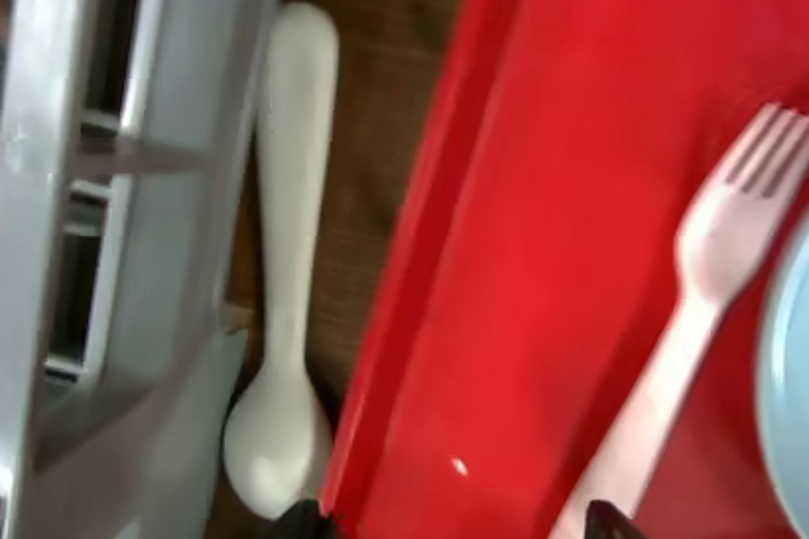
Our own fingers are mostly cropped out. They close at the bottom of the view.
Would you say the white spoon near (286,307) is left or right of the gripper? Use a full sentence.
With respect to the fingers, the white spoon near (286,307) is located on the left.

Please estimate the fingertips' distance from the white fork near (693,327). In inches, please. Use a full sentence.
From the end effector fingertips to the white fork near (693,327) it is 4.8in.

How much approach distance remains between the fingertips and the white spoon near (286,307) in inches? Use a full sentence.
Along the gripper's pointing direction, the white spoon near (286,307) lies ahead of the fingertips by 4.1in.

